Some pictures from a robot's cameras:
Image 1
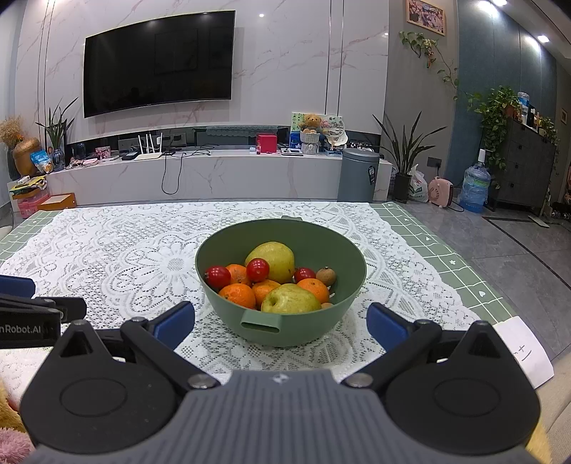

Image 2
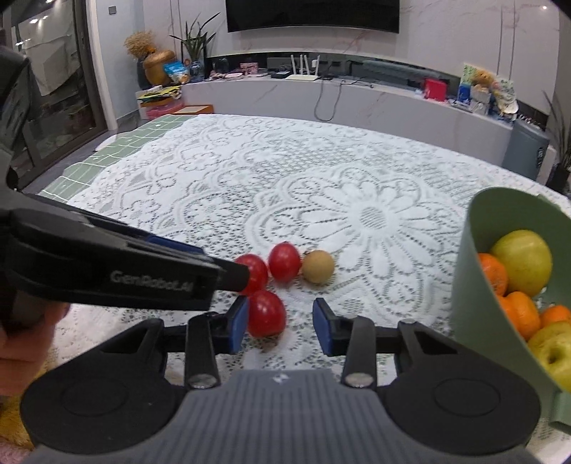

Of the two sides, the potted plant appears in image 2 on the left.
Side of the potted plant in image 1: right.
